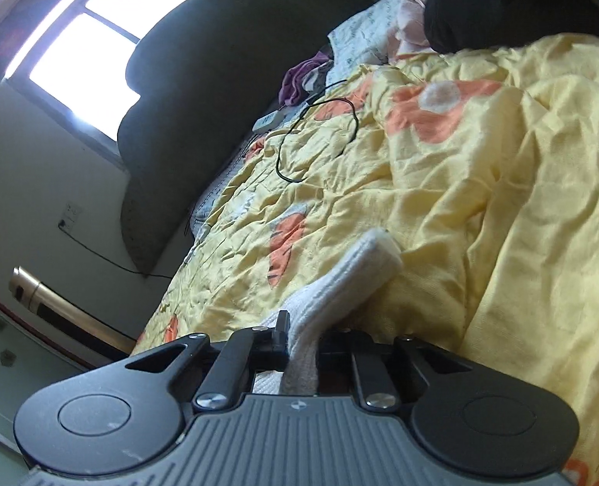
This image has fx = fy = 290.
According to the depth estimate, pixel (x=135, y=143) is 114.1cm from the camera.
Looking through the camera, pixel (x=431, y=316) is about 9.5cm away.
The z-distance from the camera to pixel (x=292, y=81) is 84.9cm.
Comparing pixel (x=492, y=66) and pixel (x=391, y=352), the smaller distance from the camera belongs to pixel (x=391, y=352).
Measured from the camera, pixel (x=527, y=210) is 8.6cm away.
